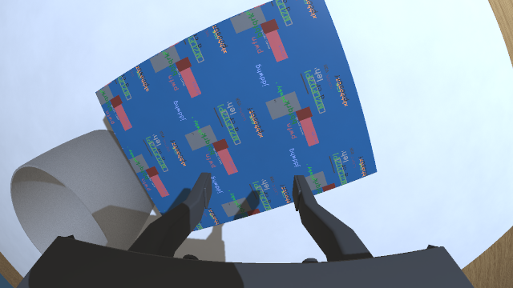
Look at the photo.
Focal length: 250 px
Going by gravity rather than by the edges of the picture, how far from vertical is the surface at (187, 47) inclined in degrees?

~90 deg

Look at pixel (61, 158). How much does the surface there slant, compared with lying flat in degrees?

~89 deg

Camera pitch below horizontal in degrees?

~70 deg

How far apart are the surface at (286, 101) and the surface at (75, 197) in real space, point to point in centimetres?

~27.6 centimeters

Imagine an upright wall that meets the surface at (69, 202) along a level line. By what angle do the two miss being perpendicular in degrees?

~87 deg

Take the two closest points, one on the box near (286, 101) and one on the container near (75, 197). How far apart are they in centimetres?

~1.2 centimeters

